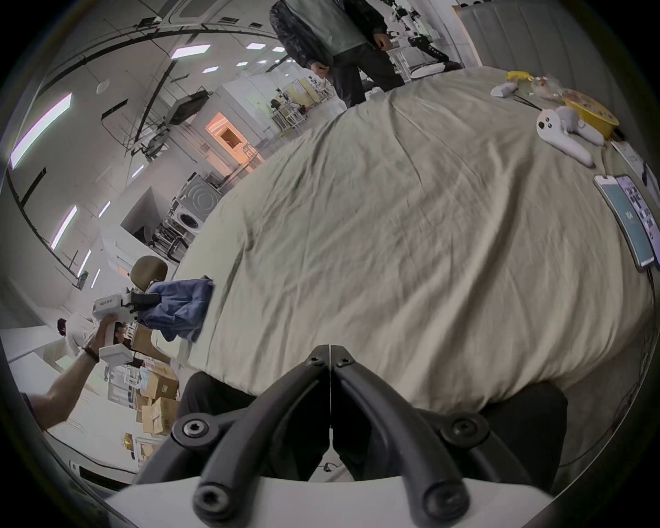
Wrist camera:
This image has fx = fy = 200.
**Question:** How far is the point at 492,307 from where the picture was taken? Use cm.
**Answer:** Maybe 13 cm.

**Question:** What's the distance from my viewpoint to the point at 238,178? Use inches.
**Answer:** Roughly 195 in from the viewpoint.

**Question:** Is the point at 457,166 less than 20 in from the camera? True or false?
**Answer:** True.

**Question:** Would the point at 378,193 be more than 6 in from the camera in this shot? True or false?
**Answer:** True.

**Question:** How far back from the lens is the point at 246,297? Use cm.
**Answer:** 34 cm, roughly.

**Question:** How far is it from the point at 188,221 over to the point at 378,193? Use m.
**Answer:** It comes to 3.08 m.

